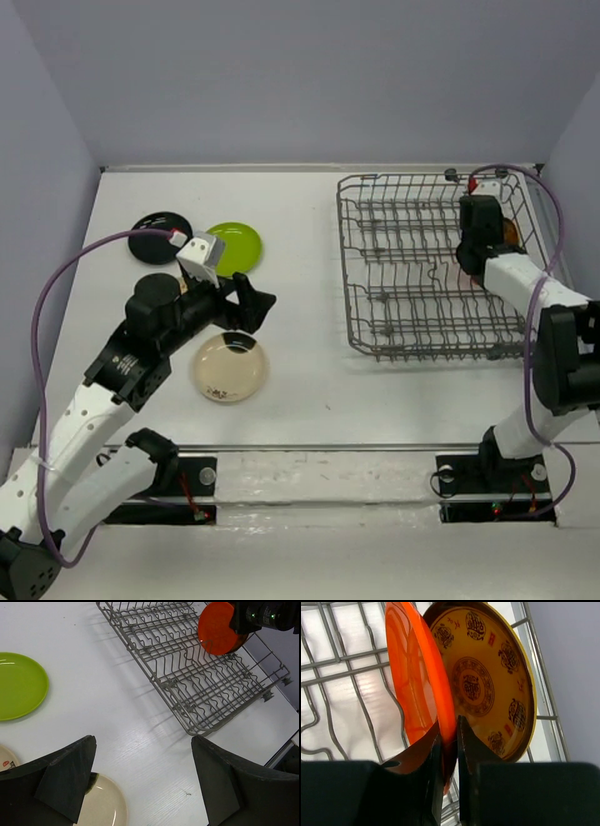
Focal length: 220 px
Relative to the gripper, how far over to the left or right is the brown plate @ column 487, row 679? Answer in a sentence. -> The horizontal offset in the image from the tool tip to the brown plate @ column 487, row 679 is 2.8 cm to the right.
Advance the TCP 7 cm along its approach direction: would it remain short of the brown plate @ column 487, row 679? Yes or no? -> No.
